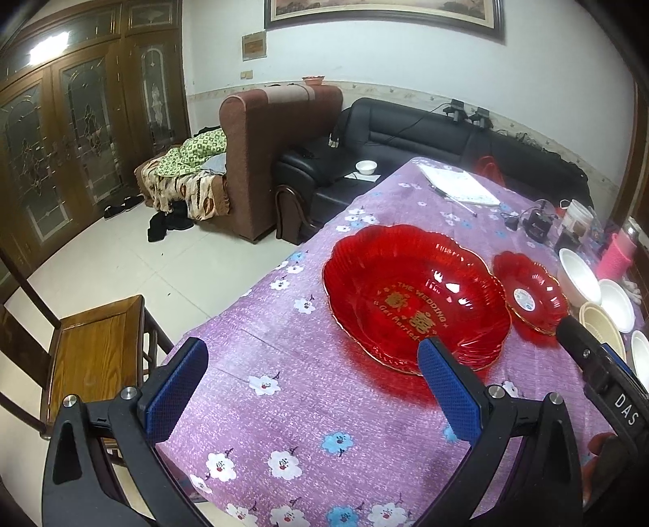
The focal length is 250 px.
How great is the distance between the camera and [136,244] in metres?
1.58

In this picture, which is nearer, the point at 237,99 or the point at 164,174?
the point at 237,99

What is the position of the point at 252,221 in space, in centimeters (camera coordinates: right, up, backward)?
(-34.8, 25.9, -142.6)

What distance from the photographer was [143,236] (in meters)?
1.65

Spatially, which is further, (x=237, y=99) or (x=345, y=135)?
(x=345, y=135)

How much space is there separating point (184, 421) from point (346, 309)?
0.17m

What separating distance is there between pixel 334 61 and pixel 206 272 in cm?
177.1

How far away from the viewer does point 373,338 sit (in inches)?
8.95

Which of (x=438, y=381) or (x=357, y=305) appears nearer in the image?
(x=438, y=381)

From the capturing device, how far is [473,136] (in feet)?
3.64

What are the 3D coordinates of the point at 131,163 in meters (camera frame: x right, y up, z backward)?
(-2.034, 1.158, -2.109)

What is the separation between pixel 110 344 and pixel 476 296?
76.4cm

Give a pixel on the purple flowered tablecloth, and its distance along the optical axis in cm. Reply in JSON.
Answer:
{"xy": [284, 405], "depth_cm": 17.6}

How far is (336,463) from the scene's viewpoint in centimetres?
13.8

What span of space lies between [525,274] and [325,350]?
0.33 metres

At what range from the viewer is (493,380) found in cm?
18.1

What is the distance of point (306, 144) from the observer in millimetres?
1370

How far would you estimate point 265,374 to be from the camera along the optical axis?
0.20m

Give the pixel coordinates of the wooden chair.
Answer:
(93, 349)
